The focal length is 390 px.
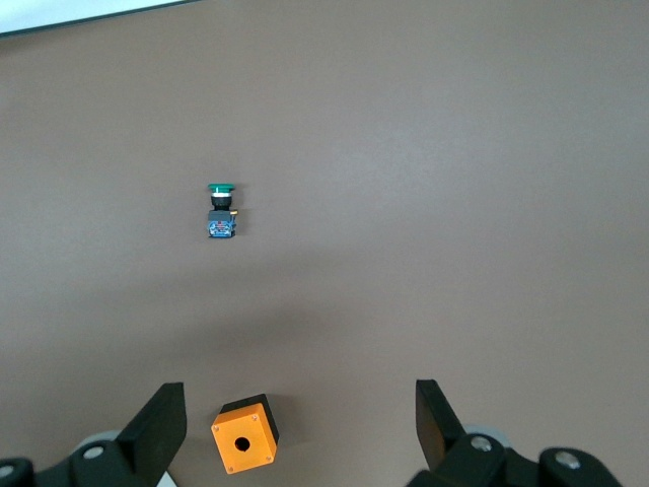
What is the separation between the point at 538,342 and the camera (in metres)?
0.603

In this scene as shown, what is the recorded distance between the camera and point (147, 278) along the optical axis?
0.610 m

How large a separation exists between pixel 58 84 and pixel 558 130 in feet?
2.437

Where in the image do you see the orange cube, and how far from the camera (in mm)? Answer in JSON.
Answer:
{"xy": [245, 434], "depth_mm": 570}

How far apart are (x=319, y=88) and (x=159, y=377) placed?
514 mm

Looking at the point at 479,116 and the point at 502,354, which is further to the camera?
the point at 502,354

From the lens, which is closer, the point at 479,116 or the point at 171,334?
the point at 479,116

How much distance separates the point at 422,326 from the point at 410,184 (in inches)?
8.60

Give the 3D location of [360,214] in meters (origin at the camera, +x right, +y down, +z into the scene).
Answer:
(0.050, -0.046, 0.591)

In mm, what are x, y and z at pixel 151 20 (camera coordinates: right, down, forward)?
(-257, -328, 568)

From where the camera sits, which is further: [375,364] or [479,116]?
[375,364]

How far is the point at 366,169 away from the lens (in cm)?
58.3

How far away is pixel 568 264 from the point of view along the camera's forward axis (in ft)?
1.934

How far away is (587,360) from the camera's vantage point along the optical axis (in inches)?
23.78

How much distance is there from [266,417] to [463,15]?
2.167 ft

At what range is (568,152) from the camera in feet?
1.878

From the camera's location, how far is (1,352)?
2.058 feet

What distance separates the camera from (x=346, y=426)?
62.7 cm
